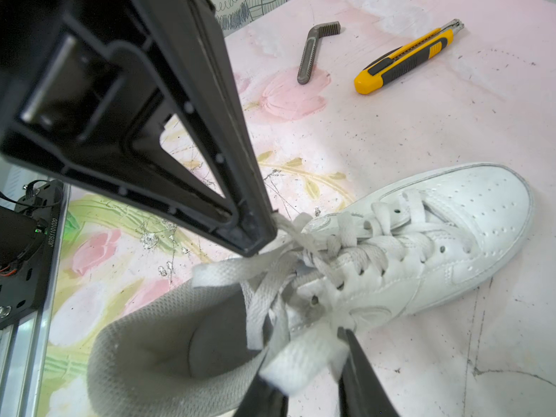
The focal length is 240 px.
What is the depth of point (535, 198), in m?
0.203
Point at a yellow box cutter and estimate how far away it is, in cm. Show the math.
Pixel: (404, 58)
Endpoints: (355, 86), (463, 25)
Size in pixels = sqrt((463 - 355)^2 + (86 - 25)^2) = 124 px
Physical size ≈ 15.9 cm
Distance = focal length * physical size / size in pixels = 240 * 15.9 / 124 = 30.8 cm
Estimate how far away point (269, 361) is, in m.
0.079
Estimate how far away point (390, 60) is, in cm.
29.6
